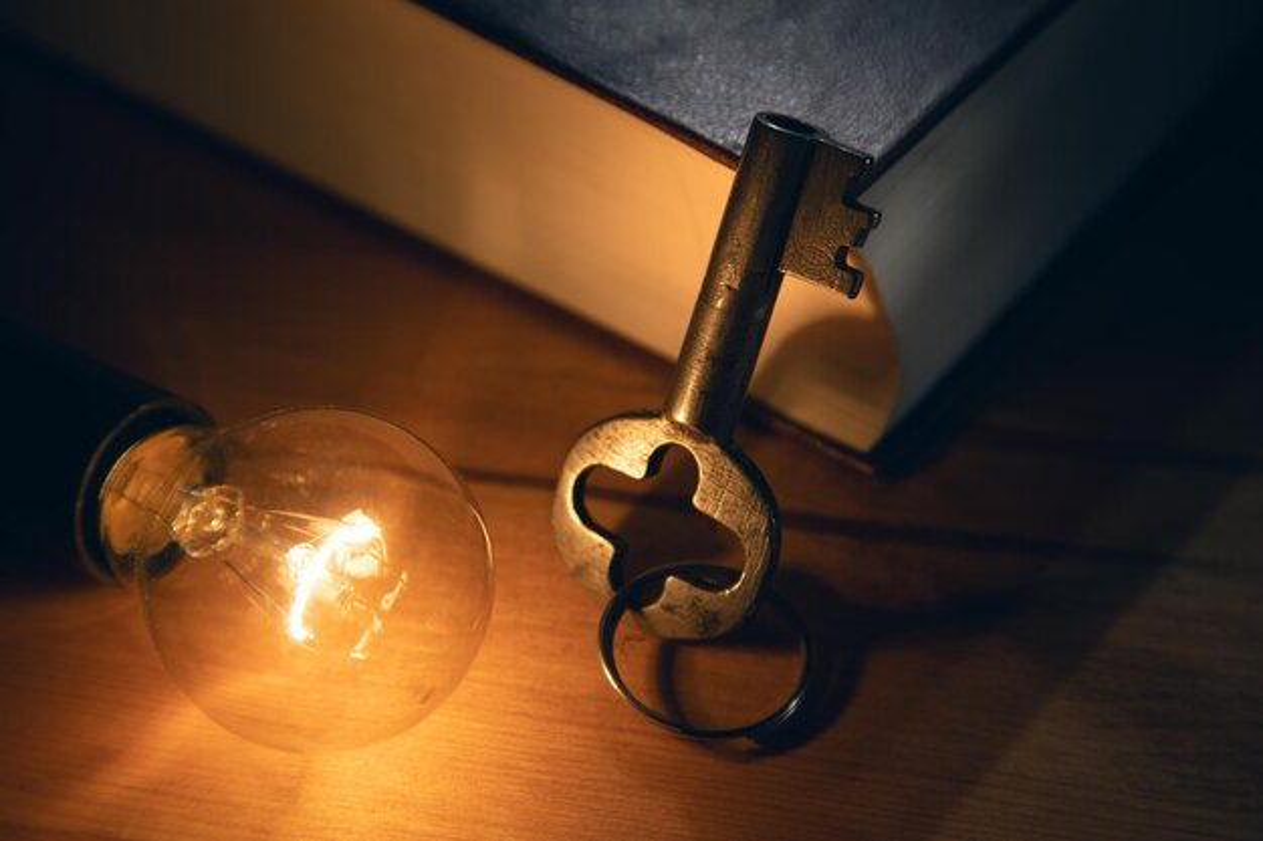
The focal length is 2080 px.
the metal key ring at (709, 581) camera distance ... 12.5 in.
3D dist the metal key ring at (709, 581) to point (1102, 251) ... 4.8 in.
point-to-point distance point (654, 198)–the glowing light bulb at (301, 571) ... 3.3 in.
